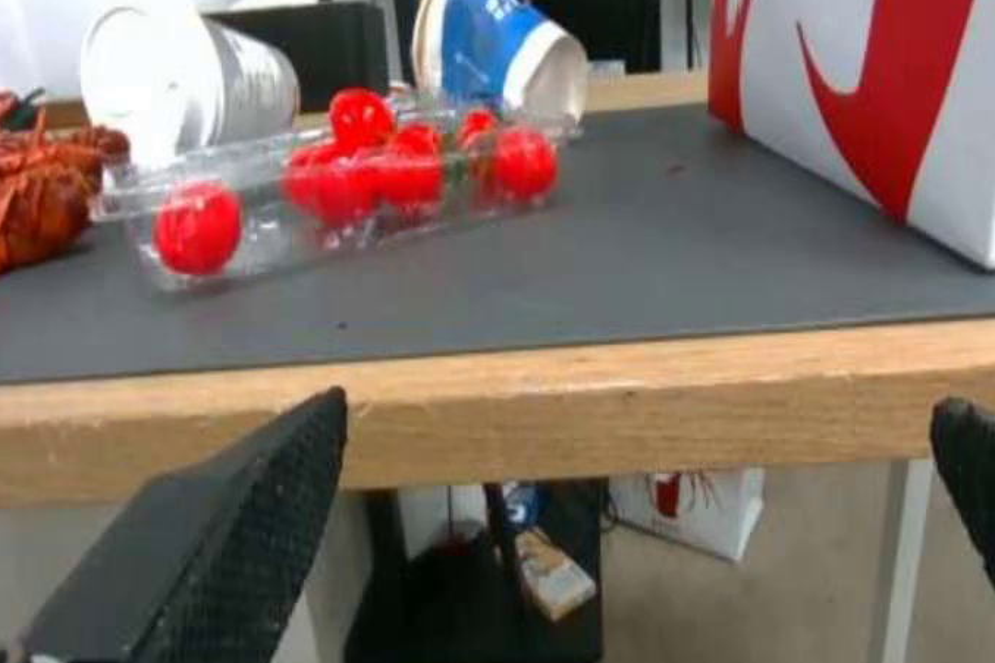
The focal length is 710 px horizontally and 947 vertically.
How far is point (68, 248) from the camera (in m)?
0.339
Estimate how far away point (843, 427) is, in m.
0.189
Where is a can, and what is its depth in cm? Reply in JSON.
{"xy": [170, 77], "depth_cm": 42.1}
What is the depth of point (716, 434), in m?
0.193
